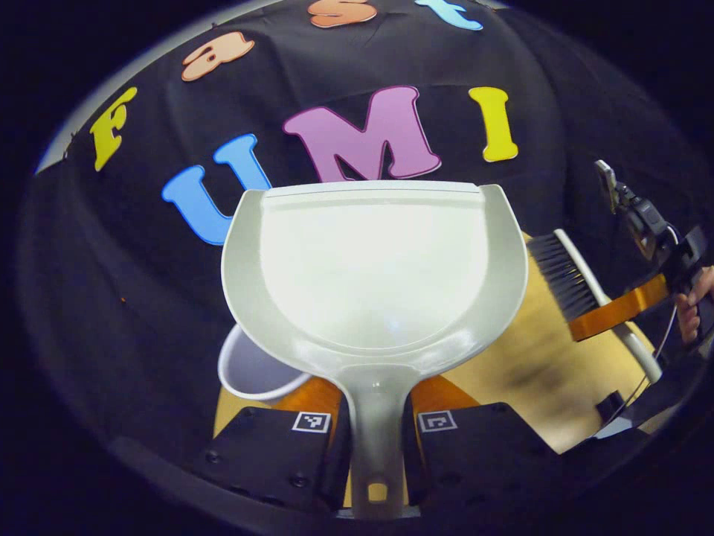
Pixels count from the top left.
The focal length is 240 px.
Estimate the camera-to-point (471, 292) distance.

5.2 inches

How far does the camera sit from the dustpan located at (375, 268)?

5.6 inches

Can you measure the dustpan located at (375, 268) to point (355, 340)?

2.0 inches

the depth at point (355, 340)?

5.2 inches

